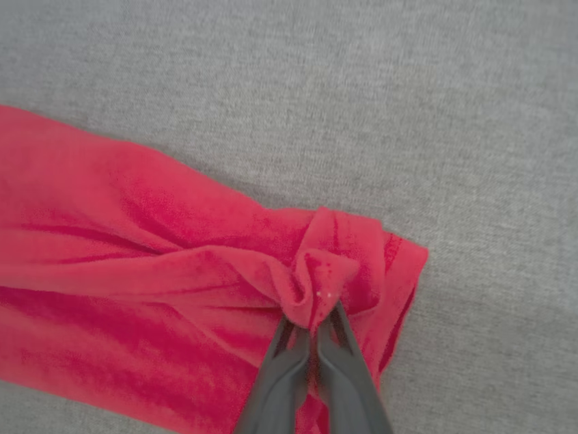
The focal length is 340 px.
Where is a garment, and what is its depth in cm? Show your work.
Pixel: (72, 233)
Endpoints: (75, 400), (153, 150)
Apparent span = sqrt((153 - 75)**2 + (400 - 150)**2) = 262 px
True span ~ 10.9 cm
Depth = focal length * true span / apparent span = 340 * 10.9 / 262 = 14.1 cm
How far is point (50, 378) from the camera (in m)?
0.141
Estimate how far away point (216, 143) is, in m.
0.153
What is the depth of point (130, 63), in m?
0.166
